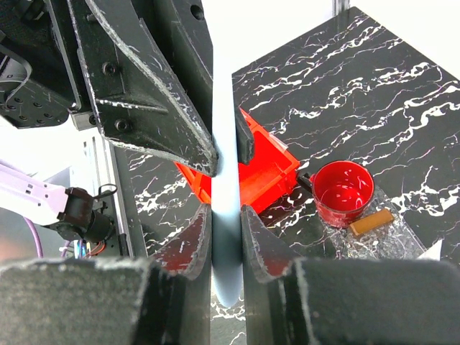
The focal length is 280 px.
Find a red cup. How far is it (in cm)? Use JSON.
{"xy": [341, 188], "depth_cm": 49.4}
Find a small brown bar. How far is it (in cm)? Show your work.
Location: (382, 217)
Opposite edges: (351, 231), (391, 213)
Size in the image = sqrt((391 - 351)^2 + (231 - 213)^2) = 44 px
Actual size: about 5.9 cm
Depth = focal length * actual size / size in the image = 280 * 5.9 / 44 = 37.5 cm
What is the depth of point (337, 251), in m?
0.46
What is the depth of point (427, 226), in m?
0.44
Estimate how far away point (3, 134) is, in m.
0.70
